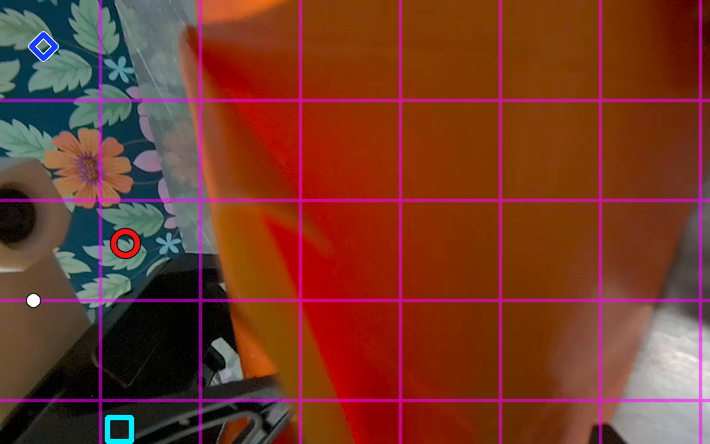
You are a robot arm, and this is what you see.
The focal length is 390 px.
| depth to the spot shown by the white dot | 18.8 centimetres |
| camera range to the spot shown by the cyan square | 14.3 centimetres |
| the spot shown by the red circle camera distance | 72.0 centimetres |
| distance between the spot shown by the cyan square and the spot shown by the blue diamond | 66.0 centimetres |
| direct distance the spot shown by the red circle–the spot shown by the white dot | 57.7 centimetres |
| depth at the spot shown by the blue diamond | 64.4 centimetres |
